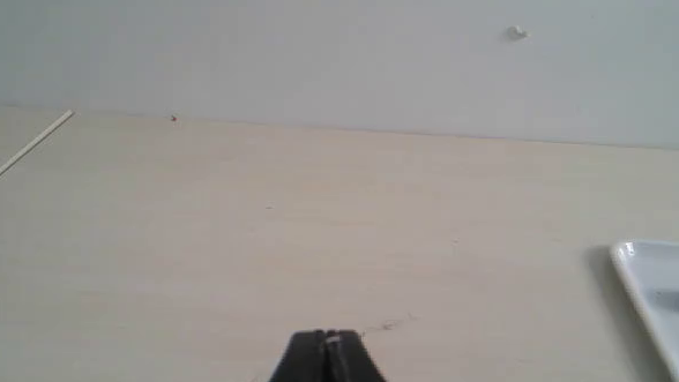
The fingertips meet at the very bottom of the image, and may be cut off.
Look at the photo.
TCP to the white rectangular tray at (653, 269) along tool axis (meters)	0.31
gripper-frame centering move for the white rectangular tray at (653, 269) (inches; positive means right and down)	[10, 5]
